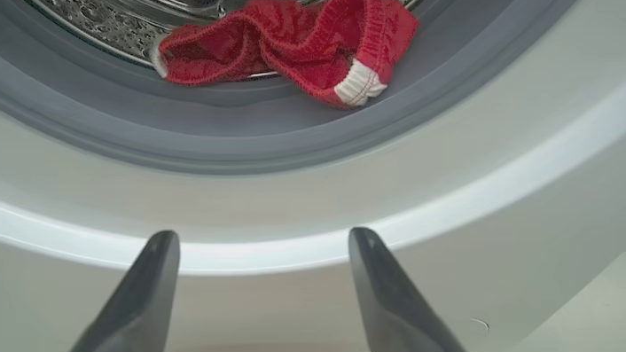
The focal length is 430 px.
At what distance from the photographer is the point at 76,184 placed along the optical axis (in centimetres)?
24.2

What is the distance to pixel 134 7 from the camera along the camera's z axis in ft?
1.606

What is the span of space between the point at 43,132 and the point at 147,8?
0.337 metres

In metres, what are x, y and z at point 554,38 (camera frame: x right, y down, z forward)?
(0.113, -0.065, 0.219)

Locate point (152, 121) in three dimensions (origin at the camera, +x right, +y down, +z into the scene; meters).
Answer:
(-0.090, -0.031, 0.234)

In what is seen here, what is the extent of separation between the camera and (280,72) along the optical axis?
26.5cm

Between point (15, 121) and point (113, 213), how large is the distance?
0.259 ft

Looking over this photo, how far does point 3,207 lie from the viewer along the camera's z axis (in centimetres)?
24.0

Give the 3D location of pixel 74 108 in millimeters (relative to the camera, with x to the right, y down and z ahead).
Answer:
(-125, -36, 215)

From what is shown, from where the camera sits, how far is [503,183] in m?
0.287

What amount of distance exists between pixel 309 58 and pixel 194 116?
0.074 metres

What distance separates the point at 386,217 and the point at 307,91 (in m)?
0.109

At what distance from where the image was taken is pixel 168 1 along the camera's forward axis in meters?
0.518

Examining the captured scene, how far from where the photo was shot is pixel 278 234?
0.297 metres

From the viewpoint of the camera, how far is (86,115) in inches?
8.63

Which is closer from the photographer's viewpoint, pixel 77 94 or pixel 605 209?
pixel 77 94

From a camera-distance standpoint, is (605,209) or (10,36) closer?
(10,36)

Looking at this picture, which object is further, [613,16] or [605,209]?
[605,209]

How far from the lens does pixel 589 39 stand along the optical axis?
216mm

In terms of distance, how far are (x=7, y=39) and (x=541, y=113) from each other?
0.914 ft

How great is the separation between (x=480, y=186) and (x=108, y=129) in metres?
0.230
